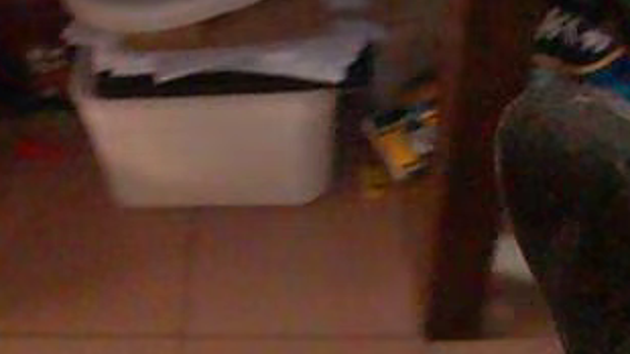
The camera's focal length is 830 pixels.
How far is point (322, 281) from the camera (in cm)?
95.9
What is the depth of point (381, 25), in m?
0.94
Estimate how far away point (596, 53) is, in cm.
93.1
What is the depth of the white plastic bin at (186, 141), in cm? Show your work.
Physical size: about 31.1 cm
Endpoints: (85, 127), (331, 161)
Size in pixels = sqrt((331 - 85)^2 + (161 - 127)^2) = 248 px
Distance from the camera = focal length * physical size / size in pixels = 830 * 31.1 / 248 = 104.1 cm
